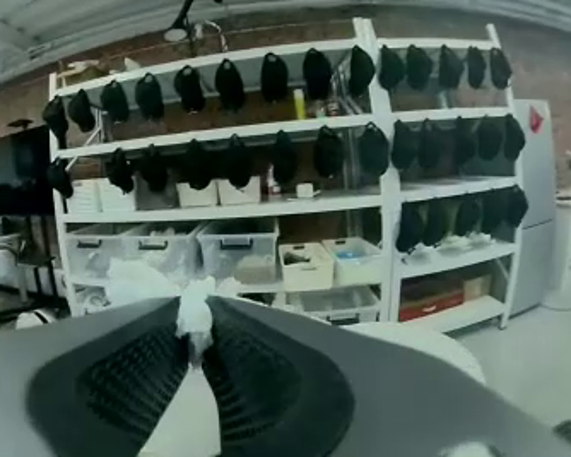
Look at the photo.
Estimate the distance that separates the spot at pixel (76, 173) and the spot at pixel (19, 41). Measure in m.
1.590

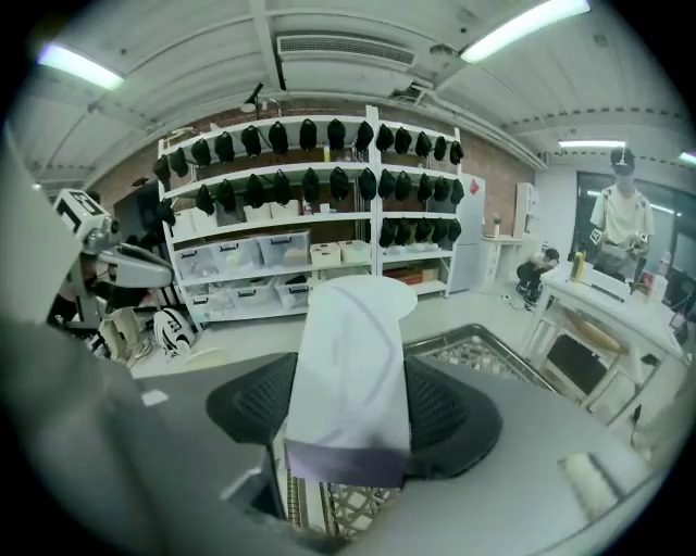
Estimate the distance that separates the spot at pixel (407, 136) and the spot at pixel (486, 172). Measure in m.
2.182

